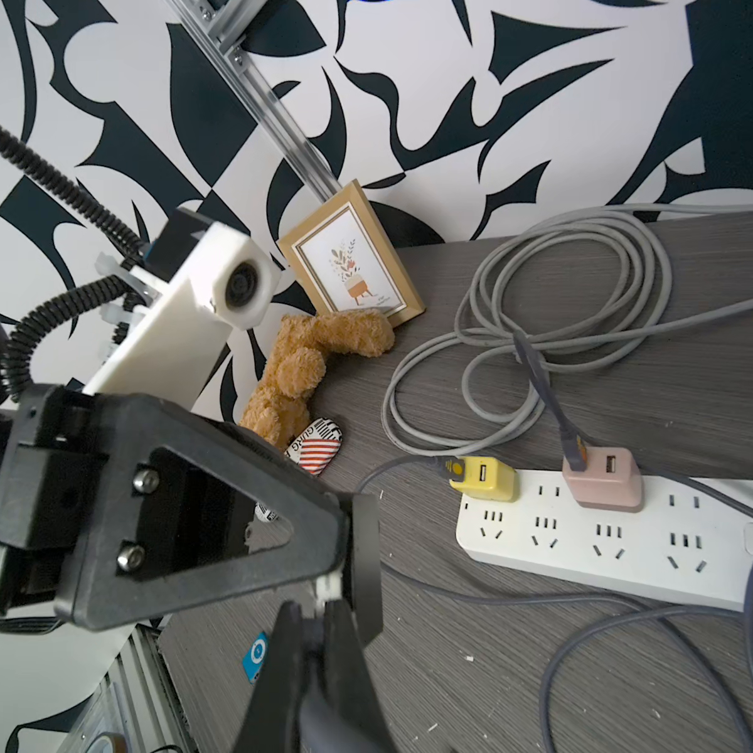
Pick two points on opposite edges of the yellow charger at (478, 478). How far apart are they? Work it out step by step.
Real size ≈ 5.5 cm
Opposite edges: (449, 477), (515, 480)
Size in pixels = √((515 − 449)² + (480 − 477)²) = 66 px
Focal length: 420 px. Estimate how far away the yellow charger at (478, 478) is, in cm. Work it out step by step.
Distance from the camera = focal length × real size ÷ size in pixels = 420 × 5.5 ÷ 66 = 35.0 cm
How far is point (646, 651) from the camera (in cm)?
27.8
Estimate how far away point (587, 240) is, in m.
0.482
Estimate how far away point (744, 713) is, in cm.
24.0
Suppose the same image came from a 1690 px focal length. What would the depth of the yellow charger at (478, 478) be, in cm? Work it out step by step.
Distance from the camera = focal length × real size ÷ size in pixels = 1690 × 5.5 ÷ 66 = 140.8 cm
